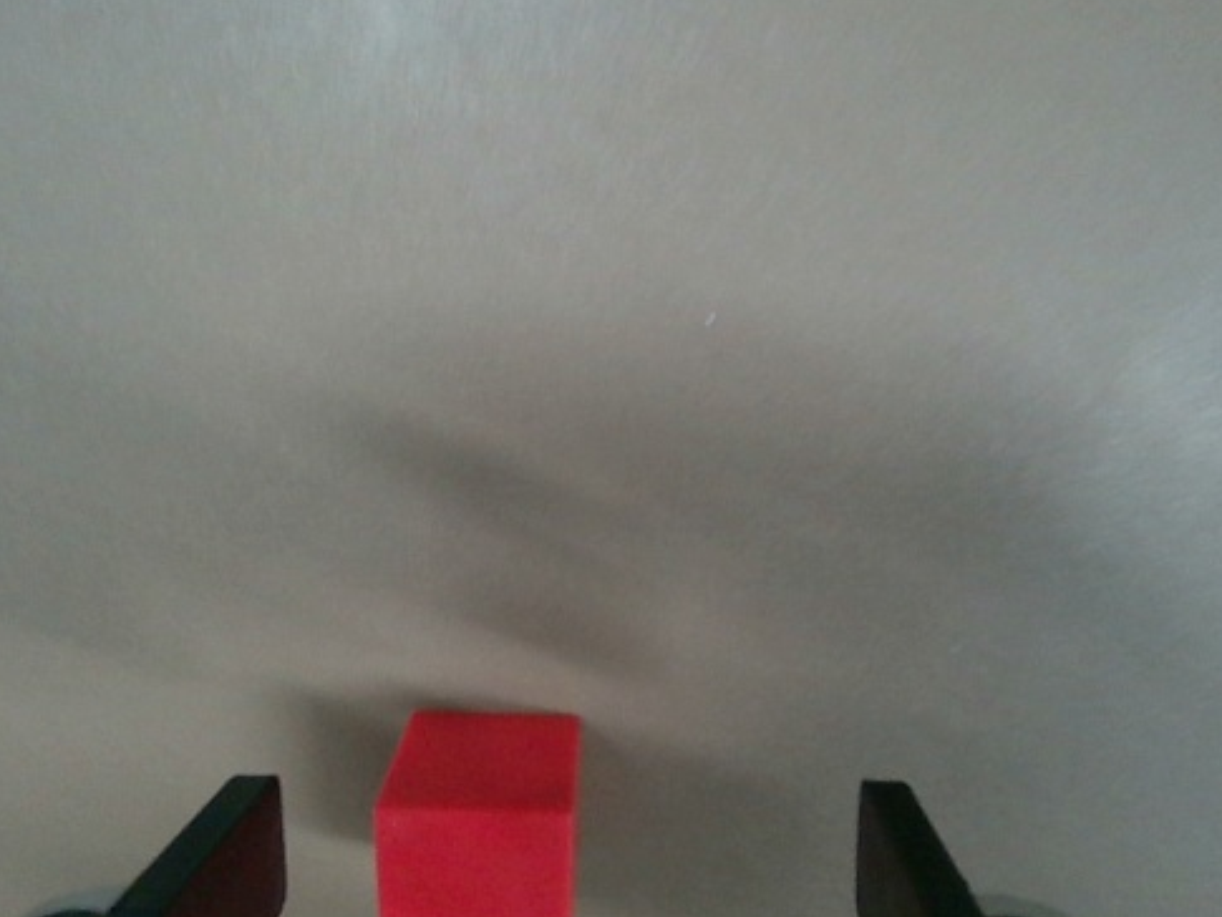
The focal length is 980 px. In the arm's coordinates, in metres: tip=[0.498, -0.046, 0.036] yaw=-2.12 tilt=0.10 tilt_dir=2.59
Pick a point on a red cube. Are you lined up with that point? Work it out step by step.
Red cube: pixel (477, 845)
Where the gripper would land: (571, 843)
Offset right in the image ~ -0.016 m
Offset up in the image ~ 0.000 m
Image right, in the arm's axes = (cos(yaw), sin(yaw)) = (cos(-2.12), sin(-2.12)) = (-0.522, -0.853)
Image up, in the arm's axes = (-sin(yaw), cos(yaw)) = (0.853, -0.522)
Move = offset right * image right + offset up * image up = -0.016 * (-0.522, -0.853) + 0.000 * (0.853, -0.522) = (0.008, 0.014) m
Target = tip + move = (0.498, -0.046) + (0.008, 0.014) = (0.506, -0.032) m
Length of the move = sqrt(0.008**2 + 0.014**2) = 0.016 m
Lined up (within 0.02 m)? 0.016 < 0.02, so yes
